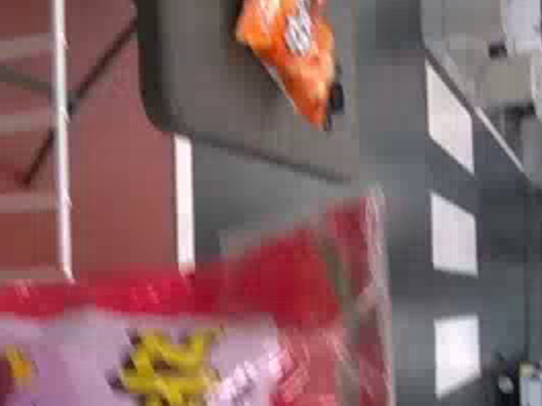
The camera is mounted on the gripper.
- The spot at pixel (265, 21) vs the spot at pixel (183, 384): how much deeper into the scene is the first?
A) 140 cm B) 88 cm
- B
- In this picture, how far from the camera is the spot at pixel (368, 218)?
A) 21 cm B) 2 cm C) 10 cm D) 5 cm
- A
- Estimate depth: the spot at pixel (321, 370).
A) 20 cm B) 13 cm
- A
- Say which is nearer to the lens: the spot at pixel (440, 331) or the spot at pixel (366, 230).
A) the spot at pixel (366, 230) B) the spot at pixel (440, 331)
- A
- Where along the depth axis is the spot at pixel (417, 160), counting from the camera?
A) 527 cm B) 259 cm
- A
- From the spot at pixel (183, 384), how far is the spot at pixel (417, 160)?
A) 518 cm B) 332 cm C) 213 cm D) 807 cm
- A
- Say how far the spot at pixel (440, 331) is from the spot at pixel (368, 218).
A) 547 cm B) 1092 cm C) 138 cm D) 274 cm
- A
